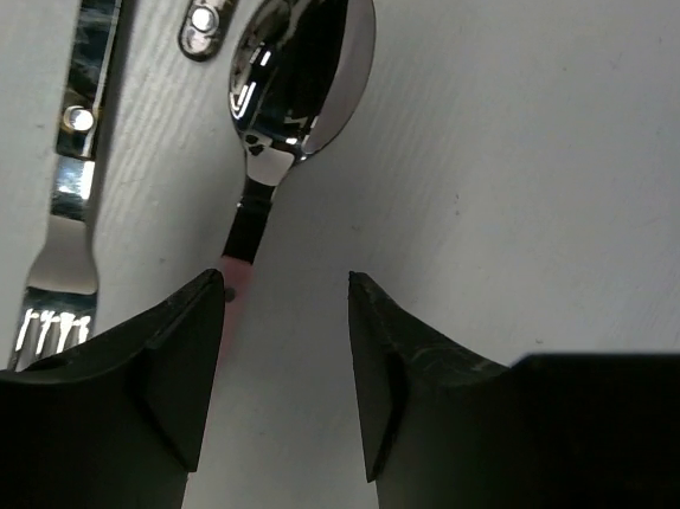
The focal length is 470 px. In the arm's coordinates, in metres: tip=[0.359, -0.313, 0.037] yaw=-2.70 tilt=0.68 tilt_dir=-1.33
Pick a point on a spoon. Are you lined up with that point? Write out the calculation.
Spoon: at (303, 56)
Spot straight below the gripper: (277, 262)
Gap right in the picture ≈ 0.006 m
Gap up in the picture ≈ 0.068 m
Picture right, in the arm's axes = (cos(yaw), sin(yaw)) = (cos(-2.70), sin(-2.70)) = (-0.904, -0.427)
Picture up, in the arm's axes = (-sin(yaw), cos(yaw)) = (0.427, -0.904)
Move = gap right × picture right + gap up × picture up = 0.006 × (-0.904, -0.427) + 0.068 × (0.427, -0.904) = (0.024, -0.064) m
Goal = tip + move = (0.359, -0.313) + (0.024, -0.064) = (0.383, -0.377) m
Length of the move = √(0.024² + (-0.064)²) = 0.068 m
Lined up (within 0.02 m)? 0.068 ≥ 0.02, so no
